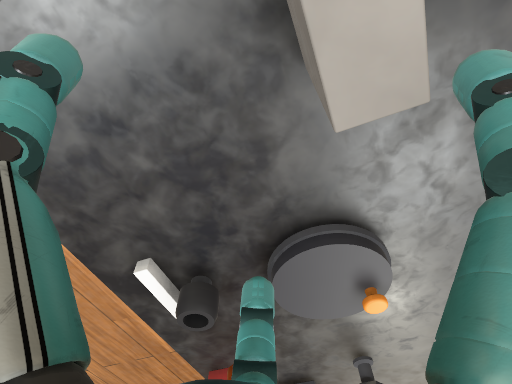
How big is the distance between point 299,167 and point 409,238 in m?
0.208

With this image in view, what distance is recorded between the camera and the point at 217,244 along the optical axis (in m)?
0.471

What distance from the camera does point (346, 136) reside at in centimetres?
36.9

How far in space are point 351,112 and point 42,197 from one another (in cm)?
39.9

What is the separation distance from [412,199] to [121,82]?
1.224 ft

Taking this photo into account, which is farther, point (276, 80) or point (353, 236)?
point (353, 236)

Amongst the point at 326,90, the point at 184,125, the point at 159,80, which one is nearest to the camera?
the point at 326,90

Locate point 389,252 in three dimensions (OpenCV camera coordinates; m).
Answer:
(0.199, 0.090, 0.485)

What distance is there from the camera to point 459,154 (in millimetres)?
384

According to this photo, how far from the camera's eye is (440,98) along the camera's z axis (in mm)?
343

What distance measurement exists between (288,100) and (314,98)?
0.027m

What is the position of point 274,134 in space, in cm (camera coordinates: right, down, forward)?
(2.1, -6.5, 36.6)

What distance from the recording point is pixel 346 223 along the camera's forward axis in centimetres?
44.9

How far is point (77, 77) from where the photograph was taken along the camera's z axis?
0.112 m

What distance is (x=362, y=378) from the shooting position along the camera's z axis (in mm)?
633

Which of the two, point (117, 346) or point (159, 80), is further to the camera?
point (117, 346)

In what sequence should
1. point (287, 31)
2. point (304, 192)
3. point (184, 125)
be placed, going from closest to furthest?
point (287, 31)
point (184, 125)
point (304, 192)

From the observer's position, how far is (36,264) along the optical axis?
0.186ft

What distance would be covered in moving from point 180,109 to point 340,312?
1.248ft

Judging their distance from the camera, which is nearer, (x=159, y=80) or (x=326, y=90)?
(x=326, y=90)

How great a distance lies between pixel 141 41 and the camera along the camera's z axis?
306 millimetres

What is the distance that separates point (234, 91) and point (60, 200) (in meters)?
0.270

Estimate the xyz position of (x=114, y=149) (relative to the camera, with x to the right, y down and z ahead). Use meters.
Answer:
(-0.163, -0.049, 0.375)
